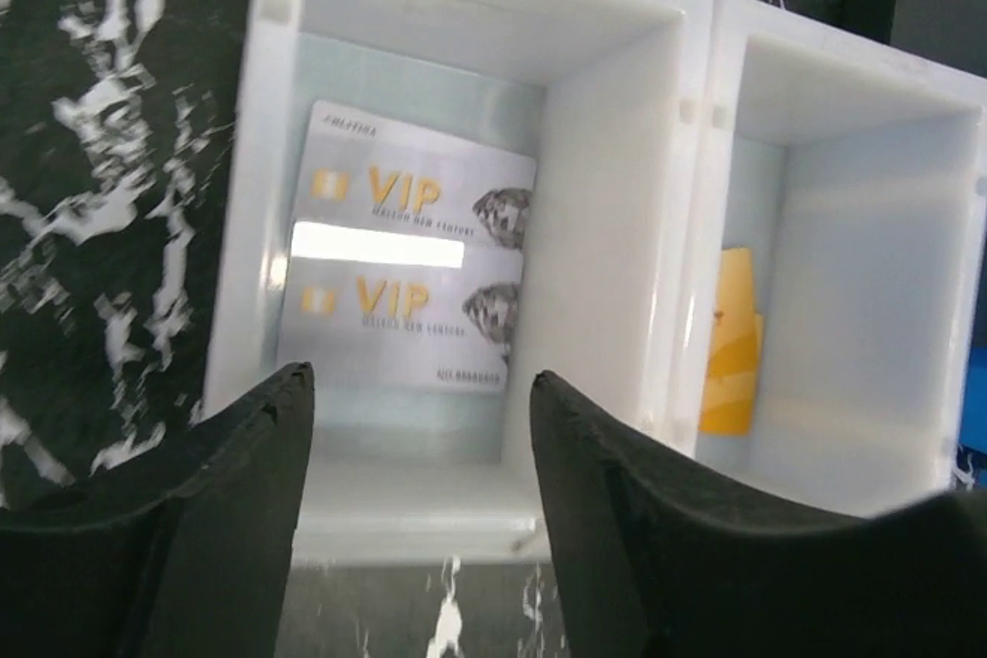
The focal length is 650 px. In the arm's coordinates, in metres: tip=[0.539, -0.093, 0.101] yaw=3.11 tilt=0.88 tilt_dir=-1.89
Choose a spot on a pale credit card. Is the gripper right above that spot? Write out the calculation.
Pale credit card: pixel (395, 325)
Going straight down, the gripper lands at: (348, 347)
Error right in the image ~ 0.017 m
Error up in the image ~ 0.007 m
Image right, in the arm's axes = (cos(yaw), sin(yaw)) = (cos(3.11), sin(3.11)) = (-1.000, 0.032)
Image up, in the arm's axes = (-sin(yaw), cos(yaw)) = (-0.032, -1.000)
Move = error right * image right + error up * image up = 0.017 * (-1.000, 0.032) + 0.007 * (-0.032, -1.000) = (-0.017, -0.006) m
Target = tip + move = (0.539, -0.093) + (-0.017, -0.006) = (0.522, -0.099) m
Distance to move = sqrt((-0.017)**2 + (-0.006)**2) = 0.018 m
Lined up (within 0.02 m)? 0.018 < 0.02, so yes
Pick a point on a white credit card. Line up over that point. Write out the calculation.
White credit card: pixel (403, 178)
Going straight down, the gripper lands at: (348, 347)
Error right in the image ~ 0.019 m
Error up in the image ~ 0.058 m
Image right, in the arm's axes = (cos(yaw), sin(yaw)) = (cos(3.11), sin(3.11)) = (-1.000, 0.032)
Image up, in the arm's axes = (-sin(yaw), cos(yaw)) = (-0.032, -1.000)
Move = error right * image right + error up * image up = 0.019 * (-1.000, 0.032) + 0.058 * (-0.032, -1.000) = (-0.021, -0.057) m
Target = tip + move = (0.539, -0.093) + (-0.021, -0.057) = (0.518, -0.150) m
Distance to move = sqrt((-0.021)**2 + (-0.057)**2) = 0.061 m
Already lined up (within 0.02 m)? 0.061 >= 0.02, so no
